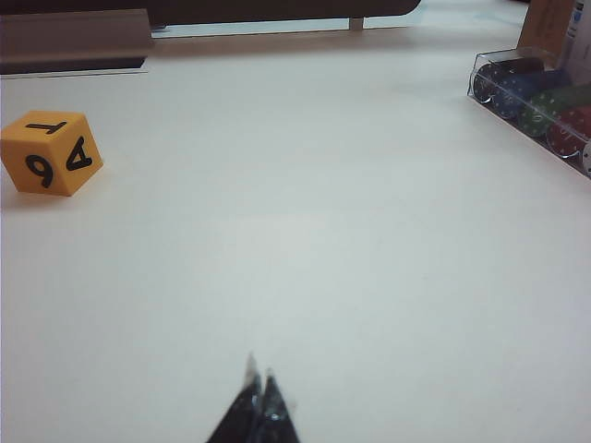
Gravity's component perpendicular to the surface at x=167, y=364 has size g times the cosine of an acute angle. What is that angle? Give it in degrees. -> 0
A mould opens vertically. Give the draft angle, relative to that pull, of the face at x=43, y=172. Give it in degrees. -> 1
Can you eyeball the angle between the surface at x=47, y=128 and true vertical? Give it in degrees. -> 89
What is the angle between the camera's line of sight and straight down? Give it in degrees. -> 51
